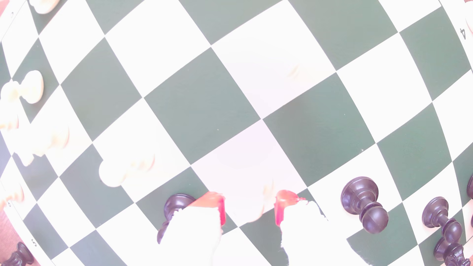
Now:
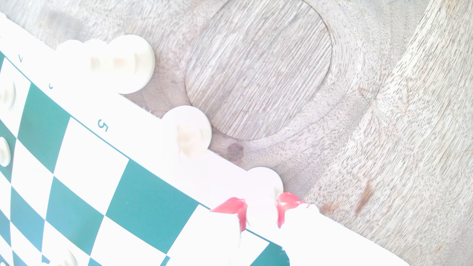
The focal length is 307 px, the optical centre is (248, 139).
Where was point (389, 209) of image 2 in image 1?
out of view
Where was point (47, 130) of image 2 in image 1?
out of view
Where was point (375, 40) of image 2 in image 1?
out of view
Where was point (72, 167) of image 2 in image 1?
out of view
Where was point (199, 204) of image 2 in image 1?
[470, 69]
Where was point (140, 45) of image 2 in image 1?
out of view
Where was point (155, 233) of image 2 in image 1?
[435, 74]
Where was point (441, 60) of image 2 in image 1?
out of view
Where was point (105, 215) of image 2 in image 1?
[398, 32]
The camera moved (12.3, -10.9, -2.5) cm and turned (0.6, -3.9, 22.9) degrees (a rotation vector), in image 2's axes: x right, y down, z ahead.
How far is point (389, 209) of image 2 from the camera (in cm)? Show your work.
In image 1: out of view, so can't triangulate
Depth: about 13.2 cm
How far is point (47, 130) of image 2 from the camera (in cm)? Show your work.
In image 1: out of view, so can't triangulate
Depth: about 12.3 cm
